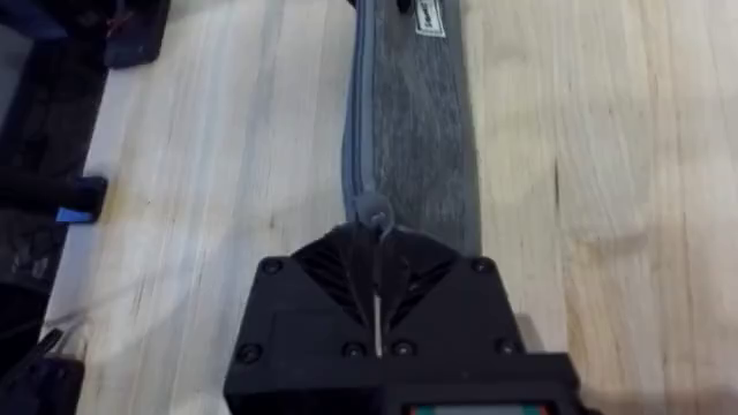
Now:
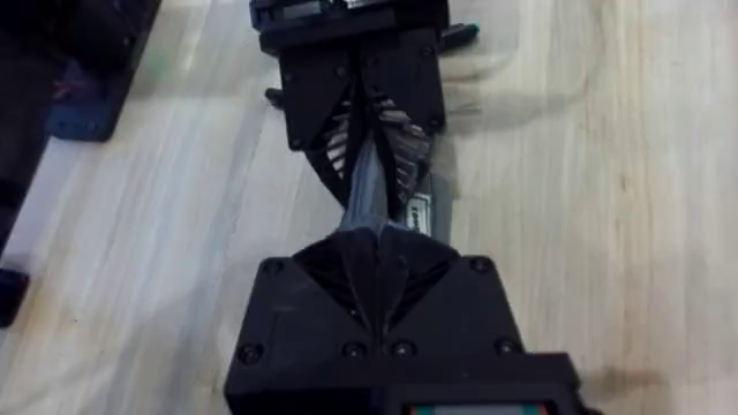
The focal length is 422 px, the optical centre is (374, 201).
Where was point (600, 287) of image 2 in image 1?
[618, 52]
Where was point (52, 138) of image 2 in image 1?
[110, 70]
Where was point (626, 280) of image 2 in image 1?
[644, 39]
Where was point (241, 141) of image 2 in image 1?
[267, 26]
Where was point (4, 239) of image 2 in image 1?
[83, 158]
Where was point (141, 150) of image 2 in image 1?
[184, 58]
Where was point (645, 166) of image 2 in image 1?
out of view
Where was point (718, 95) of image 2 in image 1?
out of view
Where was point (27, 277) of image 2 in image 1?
[105, 180]
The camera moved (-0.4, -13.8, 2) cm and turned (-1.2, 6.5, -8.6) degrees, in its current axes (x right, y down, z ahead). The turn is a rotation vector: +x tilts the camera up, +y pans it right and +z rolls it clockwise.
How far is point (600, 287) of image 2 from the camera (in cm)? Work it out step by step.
Same point in image 1: (618, 52)
Lens distortion: small
Corrected for the turn = (618, 52) rotated by (1.2, -6.5, 8.6) degrees = (578, 84)
Shift in y = 84 - 287 = -203 px
Pixels from centre = 84 - 201 = -117 px
Depth = (focal length · move down - pixels from centre · move ahead) / shift = (422 · (-13.8) - (-117) · 2) / (-203) = (-5823.6 - (-234)) / (-203) = -5589.6 / (-203) = 27.5 cm
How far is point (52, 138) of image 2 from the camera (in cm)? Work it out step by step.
Same point in image 1: (110, 70)
Lens distortion: small
Corrected for the turn = (110, 70) rotated by (1.2, -6.5, 8.6) degrees = (62, 4)
Shift in y = 4 - 138 = -134 px
Pixels from centre = 4 - 201 = -197 px
Depth = (focal length · move down - pixels from centre · move ahead) / shift = (422 · (-13.8) - (-197) · 2) / (-134) = (-5823.6 - (-394)) / (-134) = -5429.6 / (-134) = 40.5 cm
